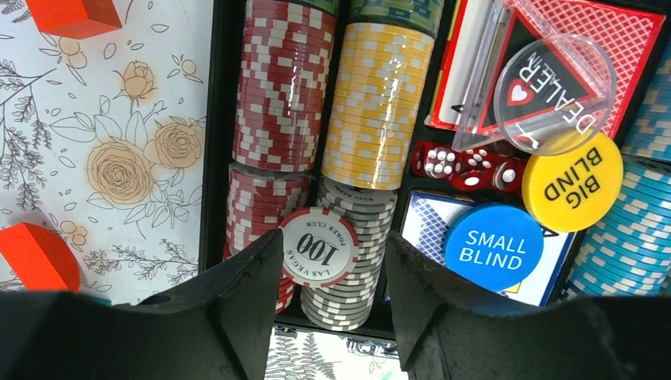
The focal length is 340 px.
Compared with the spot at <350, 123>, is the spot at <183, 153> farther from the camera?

yes

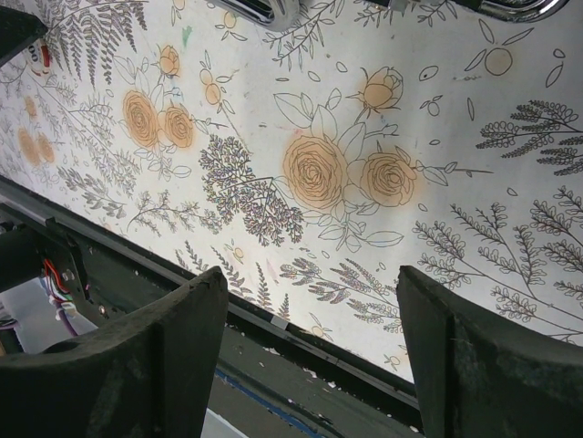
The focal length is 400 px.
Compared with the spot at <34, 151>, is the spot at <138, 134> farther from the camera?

no

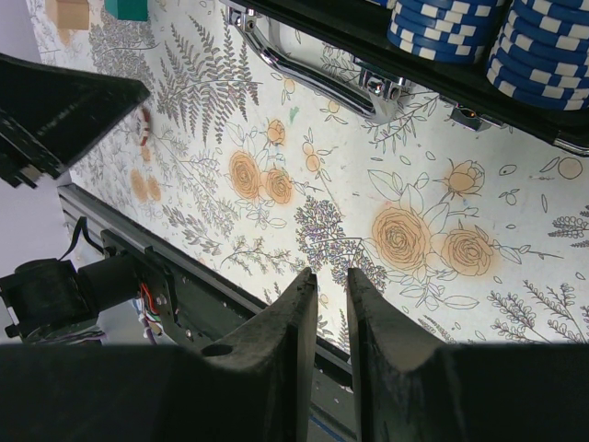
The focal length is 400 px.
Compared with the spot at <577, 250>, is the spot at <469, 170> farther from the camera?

yes

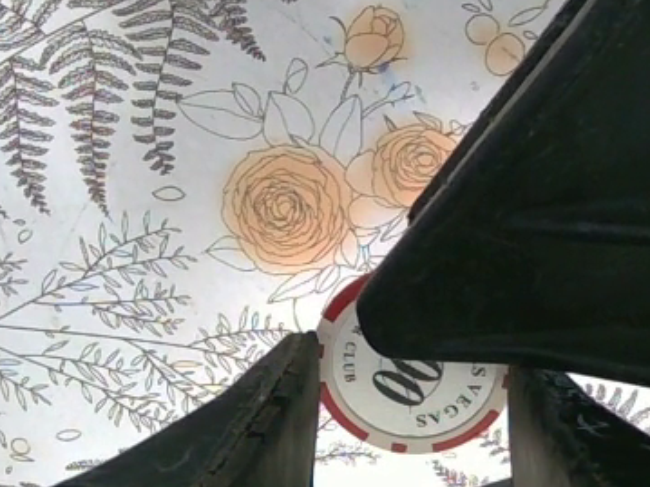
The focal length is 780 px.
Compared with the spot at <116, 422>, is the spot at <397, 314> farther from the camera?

no

